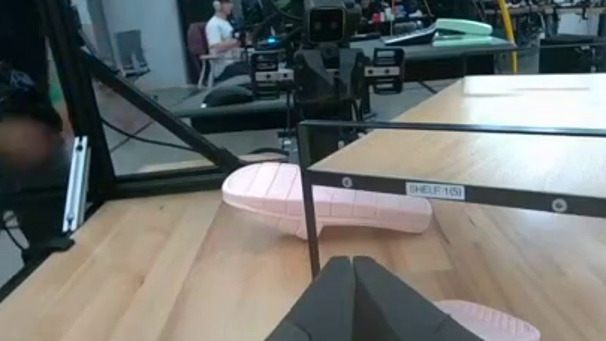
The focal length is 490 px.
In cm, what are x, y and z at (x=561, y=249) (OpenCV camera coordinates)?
(26.3, 8.0, 48.3)

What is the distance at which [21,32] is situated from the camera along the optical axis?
764mm

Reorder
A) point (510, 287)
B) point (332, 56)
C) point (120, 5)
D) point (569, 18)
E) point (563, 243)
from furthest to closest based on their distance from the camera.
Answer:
point (120, 5), point (569, 18), point (332, 56), point (563, 243), point (510, 287)

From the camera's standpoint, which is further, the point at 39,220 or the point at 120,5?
the point at 120,5

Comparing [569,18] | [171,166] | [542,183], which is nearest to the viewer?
[542,183]

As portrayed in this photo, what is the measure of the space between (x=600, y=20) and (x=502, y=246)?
4.849 meters

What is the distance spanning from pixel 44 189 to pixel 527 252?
2.465 feet

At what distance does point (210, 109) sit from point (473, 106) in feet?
2.448

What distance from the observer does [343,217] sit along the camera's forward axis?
0.541 meters

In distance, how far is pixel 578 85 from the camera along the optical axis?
0.523m

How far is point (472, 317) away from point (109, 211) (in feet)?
1.926

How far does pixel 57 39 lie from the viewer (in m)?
0.713

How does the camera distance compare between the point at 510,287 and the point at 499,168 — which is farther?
the point at 510,287

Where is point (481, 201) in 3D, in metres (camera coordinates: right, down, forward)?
(0.104, 0.018, 0.280)

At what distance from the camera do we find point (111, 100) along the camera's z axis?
0.771m

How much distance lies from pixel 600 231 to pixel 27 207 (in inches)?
32.71

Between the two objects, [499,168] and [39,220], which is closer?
[499,168]

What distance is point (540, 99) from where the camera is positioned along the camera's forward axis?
48.4 cm

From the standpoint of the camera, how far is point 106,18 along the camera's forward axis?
17.641 feet

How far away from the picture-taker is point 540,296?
1.350 feet

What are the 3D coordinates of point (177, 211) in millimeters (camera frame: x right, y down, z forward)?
(-185, 61, 717)

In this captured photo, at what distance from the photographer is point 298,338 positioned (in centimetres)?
6.7

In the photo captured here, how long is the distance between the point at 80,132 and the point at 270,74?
0.356 meters
